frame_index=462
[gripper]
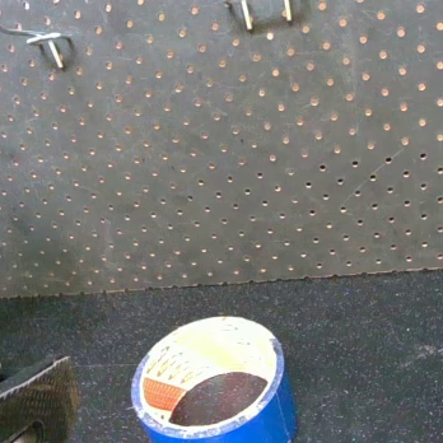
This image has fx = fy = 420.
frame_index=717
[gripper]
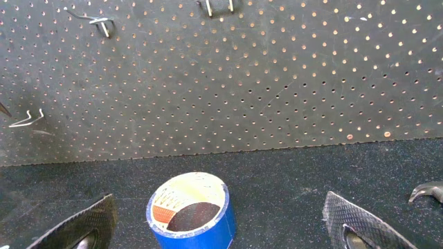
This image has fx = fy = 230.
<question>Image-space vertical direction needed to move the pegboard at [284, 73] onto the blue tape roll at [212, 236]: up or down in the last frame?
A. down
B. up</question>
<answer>A</answer>
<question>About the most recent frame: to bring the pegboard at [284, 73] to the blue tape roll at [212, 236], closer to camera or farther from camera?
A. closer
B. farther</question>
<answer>A</answer>
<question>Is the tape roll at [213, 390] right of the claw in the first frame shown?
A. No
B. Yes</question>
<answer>A</answer>
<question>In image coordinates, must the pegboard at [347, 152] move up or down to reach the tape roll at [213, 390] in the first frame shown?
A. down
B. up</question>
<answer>A</answer>
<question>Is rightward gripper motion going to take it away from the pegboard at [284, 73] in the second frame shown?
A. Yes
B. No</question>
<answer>B</answer>
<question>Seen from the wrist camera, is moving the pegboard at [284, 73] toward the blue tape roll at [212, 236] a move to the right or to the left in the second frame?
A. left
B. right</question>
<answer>A</answer>
